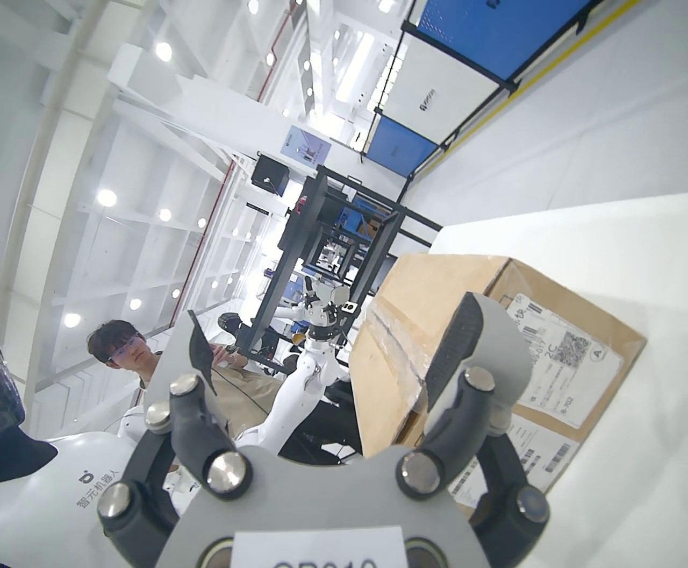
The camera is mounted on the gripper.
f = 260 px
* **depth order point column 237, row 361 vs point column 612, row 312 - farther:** Point column 237, row 361.
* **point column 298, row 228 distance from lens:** 949 mm.
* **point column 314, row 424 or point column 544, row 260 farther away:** Point column 314, row 424.
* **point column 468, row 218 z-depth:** 1928 mm.
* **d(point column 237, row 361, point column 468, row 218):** 1841 mm.
